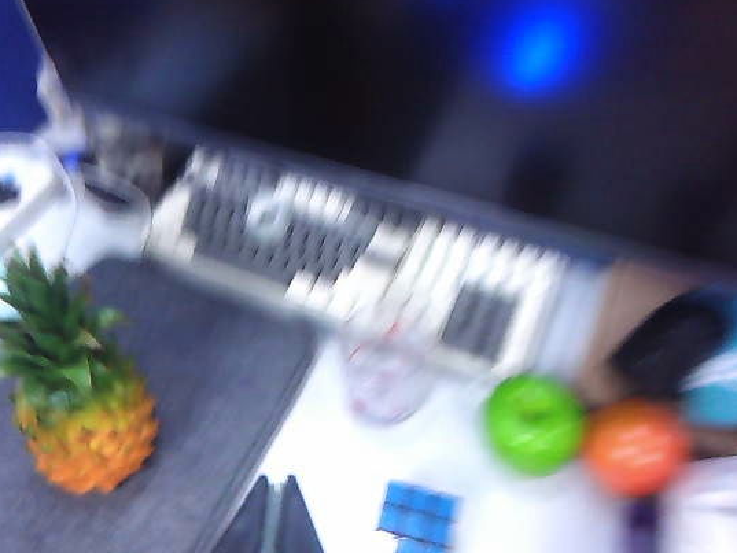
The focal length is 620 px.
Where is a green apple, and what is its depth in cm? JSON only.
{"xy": [535, 417], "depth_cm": 51.7}
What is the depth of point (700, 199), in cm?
41.8
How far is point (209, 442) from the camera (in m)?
0.564
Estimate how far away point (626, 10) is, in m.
0.344
